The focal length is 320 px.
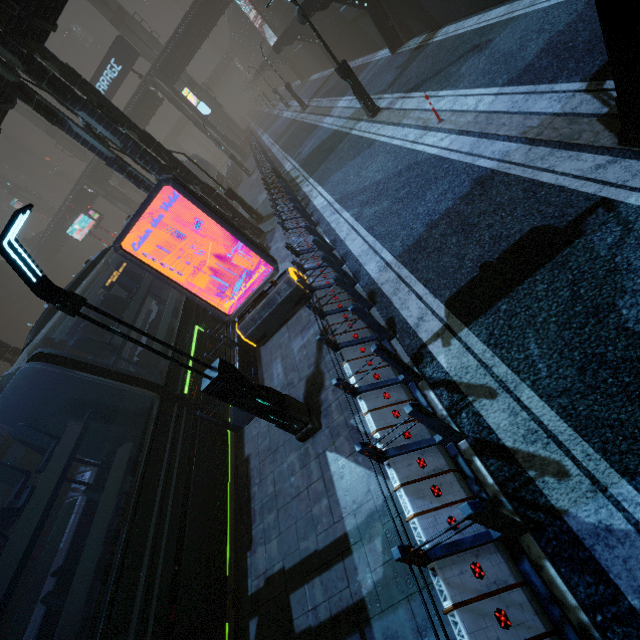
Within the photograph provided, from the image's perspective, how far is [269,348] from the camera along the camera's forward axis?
9941 mm

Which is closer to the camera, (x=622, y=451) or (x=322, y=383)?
(x=622, y=451)

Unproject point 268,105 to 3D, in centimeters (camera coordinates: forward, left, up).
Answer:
(6071, 968, 4035)

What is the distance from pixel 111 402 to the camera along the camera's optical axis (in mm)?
7460

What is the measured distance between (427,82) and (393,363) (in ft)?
41.1

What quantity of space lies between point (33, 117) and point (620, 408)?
195 feet

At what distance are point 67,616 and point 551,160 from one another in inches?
420

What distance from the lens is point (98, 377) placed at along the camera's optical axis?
282 inches

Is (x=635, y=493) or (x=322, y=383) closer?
(x=635, y=493)

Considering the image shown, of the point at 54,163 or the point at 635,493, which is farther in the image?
the point at 54,163

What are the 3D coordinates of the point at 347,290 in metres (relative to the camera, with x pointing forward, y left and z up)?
(7.00, -0.59, 0.63)

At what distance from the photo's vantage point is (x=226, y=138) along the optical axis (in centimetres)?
3958

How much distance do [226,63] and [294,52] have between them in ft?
172

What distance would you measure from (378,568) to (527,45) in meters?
12.7

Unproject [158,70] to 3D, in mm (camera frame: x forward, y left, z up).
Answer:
(32486, 16345, 25153)

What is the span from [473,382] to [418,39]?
18.9 metres

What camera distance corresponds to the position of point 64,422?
295 inches

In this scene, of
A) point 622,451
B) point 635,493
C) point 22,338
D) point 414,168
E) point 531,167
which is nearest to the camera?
point 635,493

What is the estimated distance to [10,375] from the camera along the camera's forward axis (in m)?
17.7

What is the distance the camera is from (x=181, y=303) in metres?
12.5

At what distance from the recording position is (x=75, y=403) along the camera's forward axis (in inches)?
286

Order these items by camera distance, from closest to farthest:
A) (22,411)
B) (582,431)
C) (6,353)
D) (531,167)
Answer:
(582,431) < (531,167) < (22,411) < (6,353)

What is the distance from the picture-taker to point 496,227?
20.2 ft
